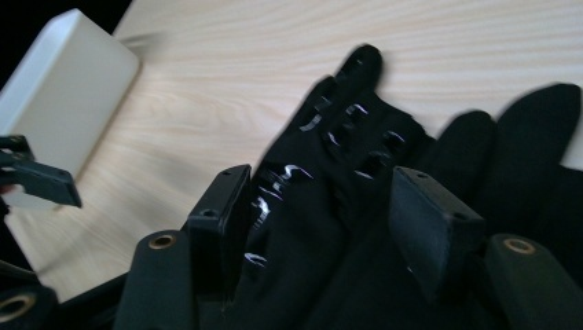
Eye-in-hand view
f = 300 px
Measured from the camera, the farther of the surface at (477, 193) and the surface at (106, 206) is the surface at (106, 206).
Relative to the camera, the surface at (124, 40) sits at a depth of 568 millimetres.
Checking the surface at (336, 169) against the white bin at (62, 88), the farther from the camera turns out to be the white bin at (62, 88).
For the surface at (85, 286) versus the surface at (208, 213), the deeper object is the surface at (85, 286).
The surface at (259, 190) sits 211 millimetres from the camera.
